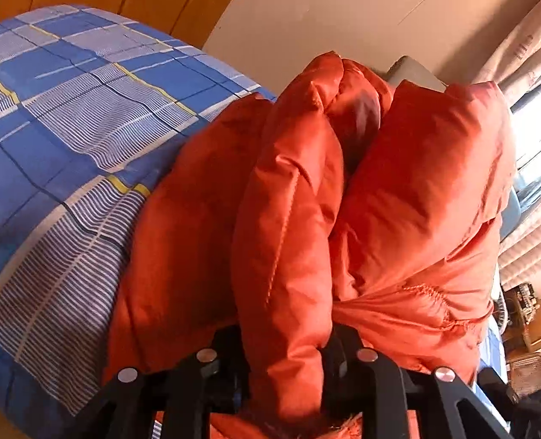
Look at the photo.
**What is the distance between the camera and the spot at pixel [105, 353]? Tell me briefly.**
It's 11 centimetres away.

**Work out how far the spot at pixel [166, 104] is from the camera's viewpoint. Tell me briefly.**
It's 27 centimetres away.

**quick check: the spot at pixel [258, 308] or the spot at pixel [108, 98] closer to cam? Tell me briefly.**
Going with the spot at pixel [258, 308].

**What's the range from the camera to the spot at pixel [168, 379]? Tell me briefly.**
7 centimetres or so.

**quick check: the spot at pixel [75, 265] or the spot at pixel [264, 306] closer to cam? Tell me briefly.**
The spot at pixel [264, 306] is in front.

